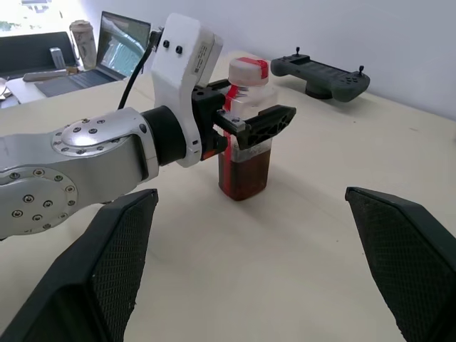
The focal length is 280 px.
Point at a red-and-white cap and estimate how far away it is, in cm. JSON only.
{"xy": [247, 71], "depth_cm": 26.2}
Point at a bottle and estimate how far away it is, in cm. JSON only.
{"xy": [243, 169], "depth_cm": 31.6}
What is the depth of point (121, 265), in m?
0.069
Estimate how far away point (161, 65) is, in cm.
21.9
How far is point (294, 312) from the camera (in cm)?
23.9
